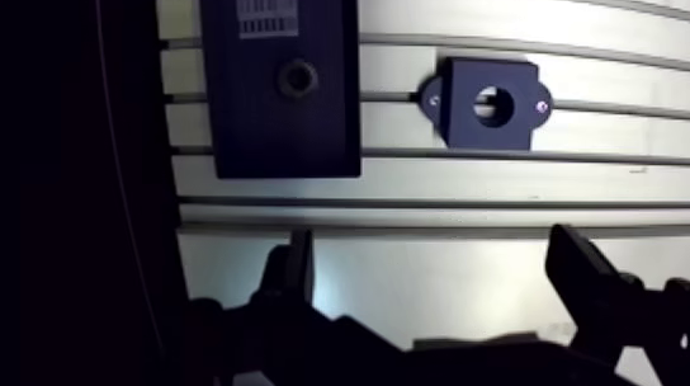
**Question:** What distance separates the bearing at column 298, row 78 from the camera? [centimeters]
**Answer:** roughly 39.6 centimeters

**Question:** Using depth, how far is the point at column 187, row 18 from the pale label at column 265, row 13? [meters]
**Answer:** roughly 0.072 meters

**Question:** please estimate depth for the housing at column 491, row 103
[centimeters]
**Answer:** roughly 40.6 centimeters

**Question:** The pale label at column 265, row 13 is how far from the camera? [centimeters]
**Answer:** roughly 37.7 centimeters

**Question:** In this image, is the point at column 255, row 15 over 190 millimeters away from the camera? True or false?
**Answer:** true

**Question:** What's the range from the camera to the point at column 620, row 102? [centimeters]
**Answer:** roughly 39.9 centimeters

